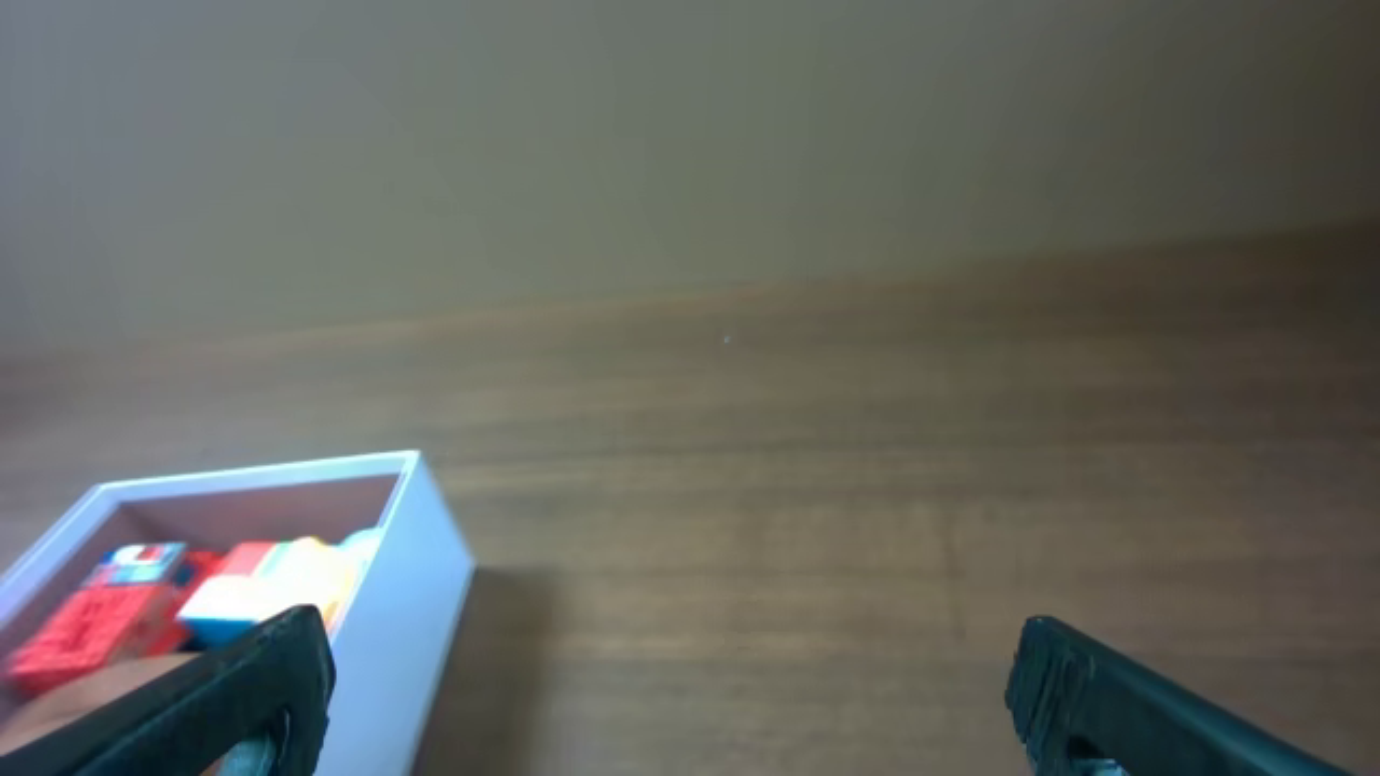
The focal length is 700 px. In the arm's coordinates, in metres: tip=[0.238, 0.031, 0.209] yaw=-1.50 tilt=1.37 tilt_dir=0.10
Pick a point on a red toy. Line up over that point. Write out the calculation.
Red toy: at (113, 624)
Where the gripper would land: below the picture
Gap right in the picture ≈ -0.296 m
Gap up in the picture ≈ 0.140 m
Picture right, in the arm's axes = (cos(yaw), sin(yaw)) = (cos(-1.50), sin(-1.50)) = (0.071, -0.997)
Picture up, in the arm's axes = (-sin(yaw), cos(yaw)) = (0.997, 0.071)
Move = gap right × picture right + gap up × picture up = -0.296 × (0.071, -0.997) + 0.140 × (0.997, 0.071) = (0.119, 0.305) m
New position = tip + move = (0.238, 0.031) + (0.119, 0.305) = (0.357, 0.336) m
Distance to move = √(0.119² + 0.305²) = 0.327 m
Lined up already (within 0.02 m)? 0.327 ≥ 0.02, so no
